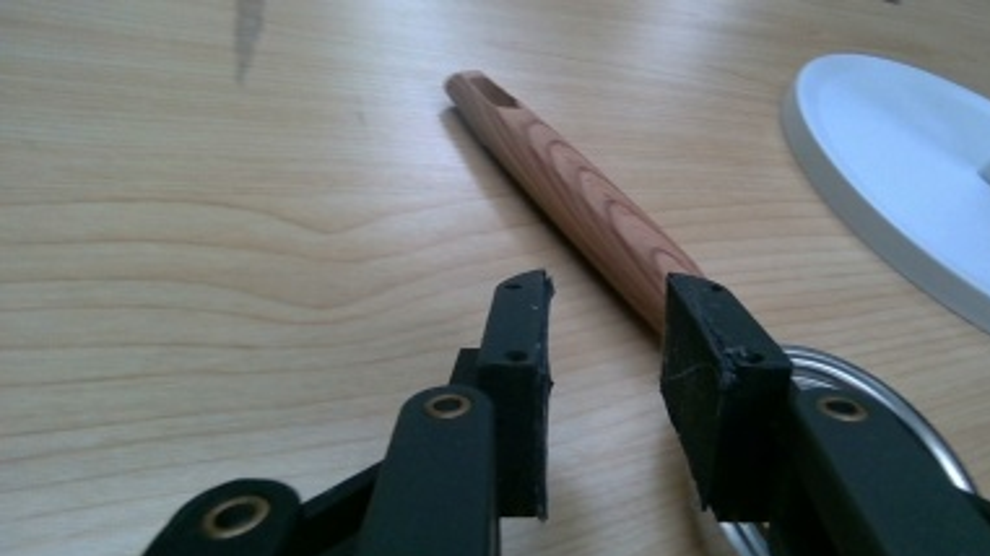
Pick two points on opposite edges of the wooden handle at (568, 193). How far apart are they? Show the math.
Real size ~ 1.9 cm
Edges: (546, 213), (596, 168)
Size in pixels = sqrt((596 - 546)**2 + (213 - 168)**2) = 67 px
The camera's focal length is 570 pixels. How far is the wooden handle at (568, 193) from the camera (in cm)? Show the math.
Distance = focal length * real size / size in pixels = 570 * 1.9 / 67 = 16.2 cm
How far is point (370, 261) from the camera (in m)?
0.14
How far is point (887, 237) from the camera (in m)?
0.21
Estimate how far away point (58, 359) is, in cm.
10.9
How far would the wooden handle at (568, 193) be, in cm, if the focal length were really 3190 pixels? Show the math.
Distance = focal length * real size / size in pixels = 3190 * 1.9 / 67 = 90.5 cm
